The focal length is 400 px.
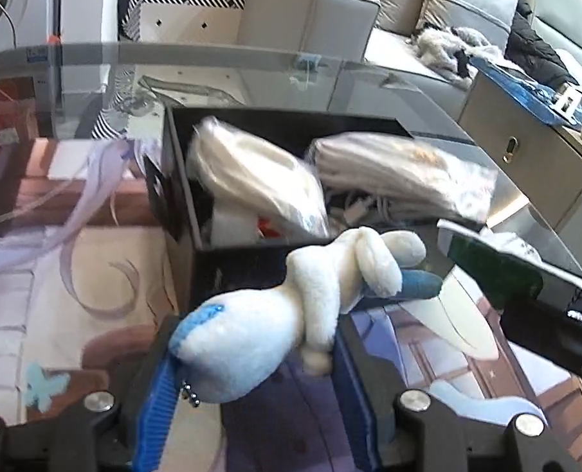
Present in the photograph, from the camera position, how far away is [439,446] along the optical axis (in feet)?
0.215

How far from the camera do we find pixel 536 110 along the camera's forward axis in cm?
69.2

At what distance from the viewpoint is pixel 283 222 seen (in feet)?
0.612

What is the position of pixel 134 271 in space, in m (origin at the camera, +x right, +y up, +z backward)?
(-0.093, -0.022, -0.222)

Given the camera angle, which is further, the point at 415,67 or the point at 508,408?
the point at 415,67

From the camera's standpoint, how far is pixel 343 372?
10.1 cm

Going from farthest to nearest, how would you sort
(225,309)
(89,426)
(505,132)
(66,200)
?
(505,132) → (66,200) → (225,309) → (89,426)

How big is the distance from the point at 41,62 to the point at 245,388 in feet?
1.611

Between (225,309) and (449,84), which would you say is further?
(449,84)

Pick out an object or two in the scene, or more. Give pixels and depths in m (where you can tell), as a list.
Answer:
- plush rabbit [294, 305]: 0.117 m
- black box [197, 209]

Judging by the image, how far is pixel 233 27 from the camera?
1.513 metres

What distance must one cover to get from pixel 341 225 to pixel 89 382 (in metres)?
0.182

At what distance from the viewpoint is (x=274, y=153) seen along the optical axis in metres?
0.209

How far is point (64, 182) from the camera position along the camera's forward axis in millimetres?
255

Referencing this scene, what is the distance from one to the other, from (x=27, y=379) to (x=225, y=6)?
1.642 meters

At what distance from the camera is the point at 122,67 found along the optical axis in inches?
16.71

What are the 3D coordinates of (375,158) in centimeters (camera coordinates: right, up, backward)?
(4.9, 4.4, -22.2)

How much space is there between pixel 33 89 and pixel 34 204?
203 mm
